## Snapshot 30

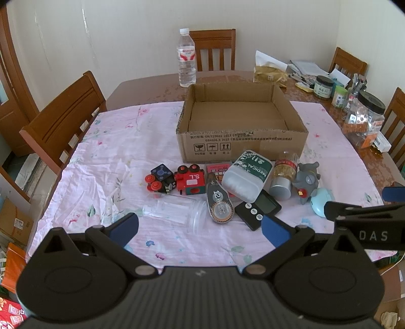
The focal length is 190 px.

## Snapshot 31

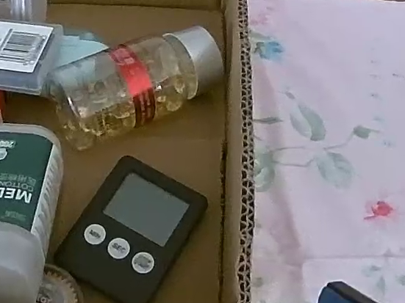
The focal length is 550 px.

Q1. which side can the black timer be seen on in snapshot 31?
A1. left

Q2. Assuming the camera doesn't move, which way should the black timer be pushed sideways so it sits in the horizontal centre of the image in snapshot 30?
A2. left

